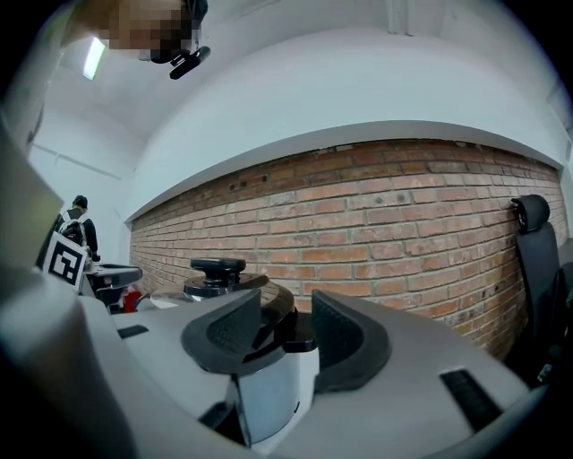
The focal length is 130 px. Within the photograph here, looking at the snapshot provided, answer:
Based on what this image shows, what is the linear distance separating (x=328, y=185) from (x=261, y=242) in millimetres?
344

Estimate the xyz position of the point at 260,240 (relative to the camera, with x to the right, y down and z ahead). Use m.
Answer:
(-0.109, 0.062, 0.546)

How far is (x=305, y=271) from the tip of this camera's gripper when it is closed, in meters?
0.375

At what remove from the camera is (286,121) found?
0.440 meters

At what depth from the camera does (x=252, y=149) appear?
473 millimetres

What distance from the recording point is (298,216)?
508 millimetres

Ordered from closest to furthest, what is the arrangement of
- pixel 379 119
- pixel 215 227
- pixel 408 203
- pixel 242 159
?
pixel 379 119, pixel 408 203, pixel 242 159, pixel 215 227

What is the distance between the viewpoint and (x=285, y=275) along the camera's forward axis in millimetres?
480

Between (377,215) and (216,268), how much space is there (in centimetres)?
47.8

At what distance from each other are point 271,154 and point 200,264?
1.626 ft

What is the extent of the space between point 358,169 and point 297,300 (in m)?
0.532

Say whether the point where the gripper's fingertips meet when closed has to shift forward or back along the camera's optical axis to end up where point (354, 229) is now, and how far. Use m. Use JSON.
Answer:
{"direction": "forward", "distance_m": 0.323}

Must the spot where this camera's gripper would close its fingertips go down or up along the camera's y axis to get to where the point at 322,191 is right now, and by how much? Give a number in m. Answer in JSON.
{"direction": "up", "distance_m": 0.181}

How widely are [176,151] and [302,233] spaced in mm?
1094

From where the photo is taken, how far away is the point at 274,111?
0.474m

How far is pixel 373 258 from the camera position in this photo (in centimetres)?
39.1

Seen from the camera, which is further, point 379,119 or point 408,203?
point 408,203

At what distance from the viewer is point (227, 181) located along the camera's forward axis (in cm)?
68.6

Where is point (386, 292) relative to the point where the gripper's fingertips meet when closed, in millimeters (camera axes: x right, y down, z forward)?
(330, 165, 249)

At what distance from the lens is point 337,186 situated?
1.560 feet

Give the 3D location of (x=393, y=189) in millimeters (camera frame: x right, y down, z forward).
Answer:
(378, -127, 400)

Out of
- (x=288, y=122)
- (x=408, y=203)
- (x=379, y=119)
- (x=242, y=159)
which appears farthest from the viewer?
(x=242, y=159)

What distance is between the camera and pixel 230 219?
62.8cm

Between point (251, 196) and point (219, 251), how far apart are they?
1.004 ft

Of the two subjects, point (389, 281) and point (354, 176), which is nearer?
point (389, 281)

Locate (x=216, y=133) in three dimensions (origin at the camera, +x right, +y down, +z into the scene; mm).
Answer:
(-380, -498, 601)

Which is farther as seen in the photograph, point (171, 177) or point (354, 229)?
point (171, 177)
